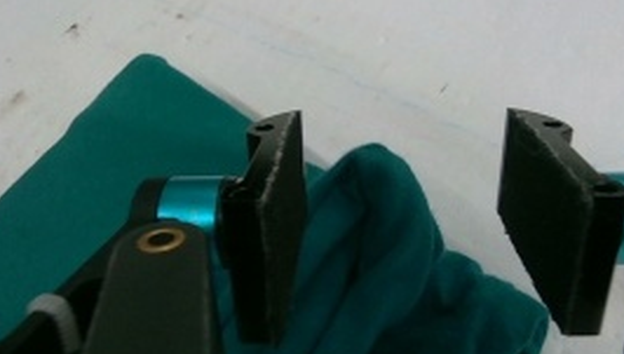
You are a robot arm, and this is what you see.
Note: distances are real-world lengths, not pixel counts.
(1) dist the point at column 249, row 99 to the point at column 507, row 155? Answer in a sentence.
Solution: That's roughly 138 millimeters.
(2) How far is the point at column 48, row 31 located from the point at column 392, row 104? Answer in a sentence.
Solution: That's roughly 229 millimeters.
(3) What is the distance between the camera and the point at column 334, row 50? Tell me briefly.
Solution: Somewhere near 223 millimeters.
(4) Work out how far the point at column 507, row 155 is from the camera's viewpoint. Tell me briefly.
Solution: Estimated at 112 millimeters.
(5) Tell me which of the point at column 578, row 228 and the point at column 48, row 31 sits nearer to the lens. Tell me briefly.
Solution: Closer: the point at column 578, row 228
